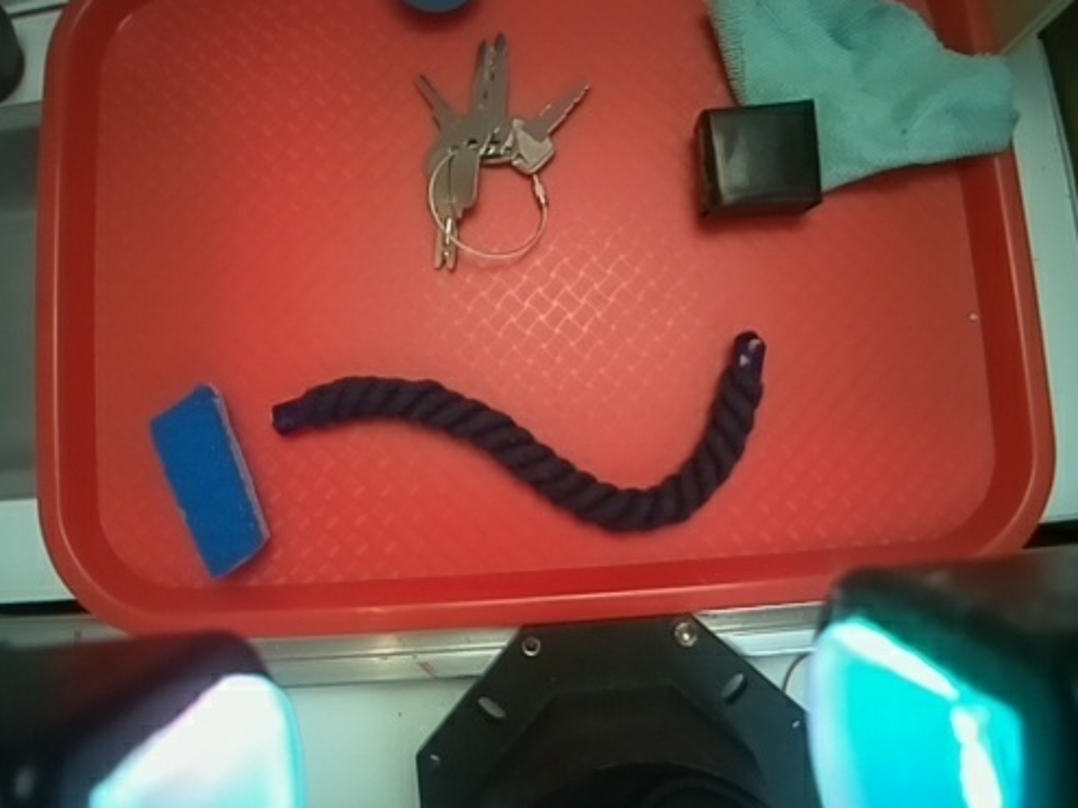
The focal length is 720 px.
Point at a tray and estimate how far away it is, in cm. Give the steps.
Position in the image: (184, 216)
Endpoints: (37, 299), (1021, 228)
Apparent size = √((1021 - 37)² + (299 - 228)²) = 987 px
Real size ≈ 40.2 cm
Distance from the camera = focal length × real size / apparent size = 720 × 40.2 / 987 = 29.3 cm
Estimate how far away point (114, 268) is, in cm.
28.8
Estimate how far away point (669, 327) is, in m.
0.292
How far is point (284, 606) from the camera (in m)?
0.273
